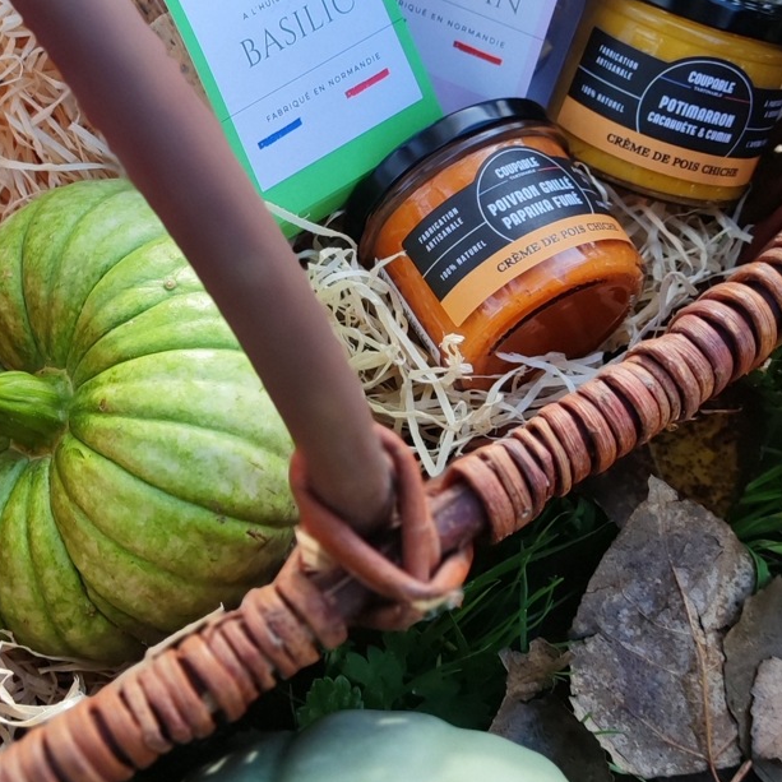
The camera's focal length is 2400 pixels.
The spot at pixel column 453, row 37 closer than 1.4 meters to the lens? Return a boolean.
true
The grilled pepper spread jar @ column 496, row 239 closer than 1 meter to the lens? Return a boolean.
true
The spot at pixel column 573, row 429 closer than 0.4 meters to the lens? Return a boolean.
false
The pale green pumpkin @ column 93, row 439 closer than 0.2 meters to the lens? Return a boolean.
false
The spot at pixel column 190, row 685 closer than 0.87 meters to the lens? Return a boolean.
true
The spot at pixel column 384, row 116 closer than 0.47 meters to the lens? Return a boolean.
false
